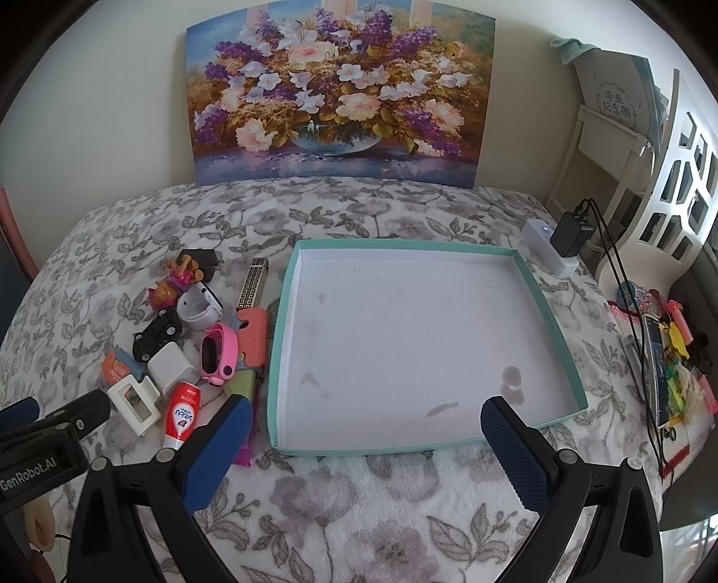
What is the distance between the camera and the spot at [320, 270], in cm? Roughly is fine. Just the number.
=> 32
Give the depth of the spot at [161, 282] relative to the camera. Report lengths in cm. Roughly is fine. Just the number.
=> 26
Depth of the spot at [207, 136] from the viewer, in cm? Roughly is fine. Just the number.
=> 41
Given 60 cm, is the spot at [133, 273] nearer the camera than that? (Y/N)
=> Y
From where this photo was taken, how far away is the spot at [243, 498], in cm? Roughly is fine. Just the number.
=> 17
In terms of depth, which comes first from the camera: the spot at [441, 314] or the spot at [515, 149]?
=> spot at [441, 314]
If you measured straight from the spot at [133, 273] to the spot at [515, 149] with a ruler, what would you get, in cm? Roughly is fine. Just the number.
=> 79
Find the real distance, not the image one, between the spot at [320, 270] and the spot at [161, 282]. Report lengths in cm. Roughly is fine. Just the number.
=> 20
